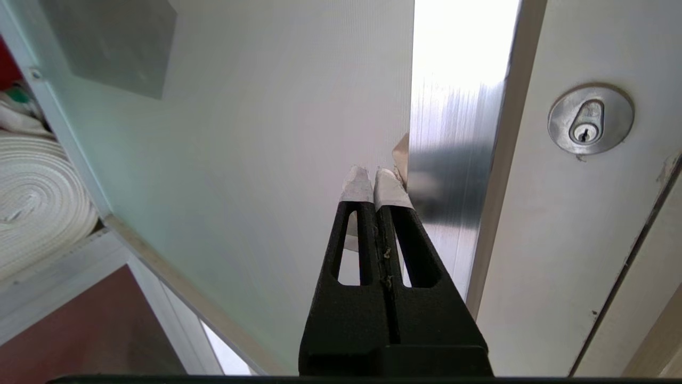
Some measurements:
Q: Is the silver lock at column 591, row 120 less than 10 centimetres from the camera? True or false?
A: False
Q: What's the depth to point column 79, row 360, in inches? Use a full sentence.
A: The distance between the lens and point column 79, row 360 is 24.0 inches.
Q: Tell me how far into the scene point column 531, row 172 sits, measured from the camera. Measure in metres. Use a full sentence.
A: The estimated depth of point column 531, row 172 from the camera is 0.271 metres.
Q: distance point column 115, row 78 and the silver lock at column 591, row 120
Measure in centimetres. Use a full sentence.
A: As the crow flies, point column 115, row 78 to the silver lock at column 591, row 120 is 43.3 centimetres.
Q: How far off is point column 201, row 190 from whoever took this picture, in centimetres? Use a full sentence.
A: Along the camera's viewing axis, point column 201, row 190 is 36.7 centimetres out.
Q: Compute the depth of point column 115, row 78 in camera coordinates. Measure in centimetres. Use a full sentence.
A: The estimated depth of point column 115, row 78 from the camera is 36.0 centimetres.
